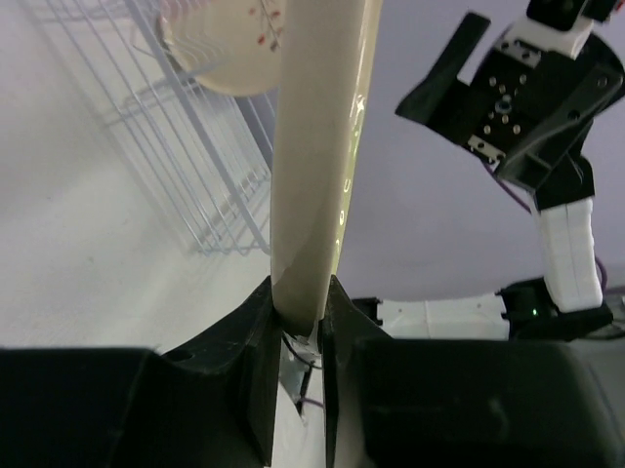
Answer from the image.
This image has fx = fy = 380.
Operator: how much further is point (122, 267) than point (317, 304) from the cam
[A] 27.1cm
[B] 58.5cm
[C] 126.4cm
Robot: A
Operator: How far is point (158, 38) located from point (317, 304)?
[A] 256.3cm
[B] 117.6cm
[C] 54.0cm
Robot: C
Operator: How far into the scene is point (94, 168), counting from the camera?
[A] 133.3cm
[B] 38.6cm
[C] 71.8cm
[D] 247.6cm
Robot: B
Operator: Seen from the camera, which is farther off, point (44, 119) or point (279, 449)?
[A] point (44, 119)
[B] point (279, 449)
Robot: B
Operator: camera to point (310, 16) distance pls
[A] 7.8cm
[B] 31.9cm
[C] 15.7cm
Robot: A
Operator: Say how far point (44, 119) is from point (279, 449).
[A] 24.5cm
[B] 51.1cm
[C] 106.6cm
[D] 222.4cm
Robot: B
Operator: How far away does point (158, 38) sit from the point where this was shot?
[A] 51.6cm
[B] 26.5cm
Robot: A
Operator: How far apart are point (310, 16) and point (122, 267) in real space, point to point?
[A] 55.5cm
[B] 37.6cm
Robot: B
